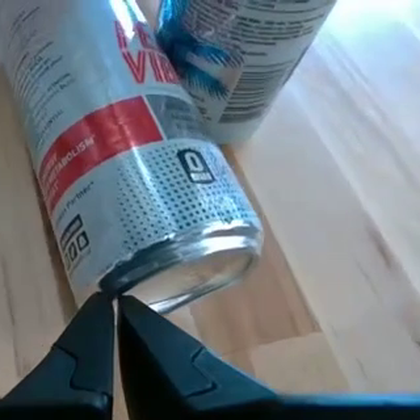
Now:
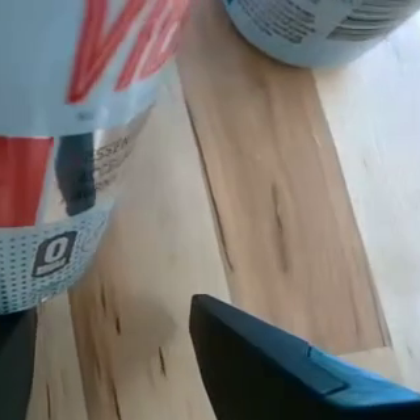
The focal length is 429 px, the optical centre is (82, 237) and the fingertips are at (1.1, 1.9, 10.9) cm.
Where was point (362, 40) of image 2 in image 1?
[245, 121]
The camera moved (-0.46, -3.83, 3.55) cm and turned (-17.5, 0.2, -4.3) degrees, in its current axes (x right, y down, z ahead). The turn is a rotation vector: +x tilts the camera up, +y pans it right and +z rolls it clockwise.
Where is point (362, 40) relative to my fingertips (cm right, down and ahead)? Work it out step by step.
In image 1: (245, 121)
Lens distortion: small
Without the rotation = (245, 121) rotated by (17.5, -0.2, 4.3) degrees = (281, -22)
Parallax in x = 281 - 362 = -81 px
Pixels from centre = 281 - 82 = 199 px
Depth = (focal length × move right - pixels from centre × move ahead) / parallax = (429 × (-0.46) - 199 × 3.55) / (-81) = (-197.34 - 706.45) / (-81) = -903.79 / (-81) = 11.2 cm
Right of the camera ≈ 7.5 cm
Down from the camera ≈ -5.2 cm
Offset = (right, down, depth) - fingertips = (7.5, -5.2, 11.2) - (1.1, 1.9, 10.9) = (6.4, -7.1, 0.3) cm
Would the fingertips close on that exact spot? no
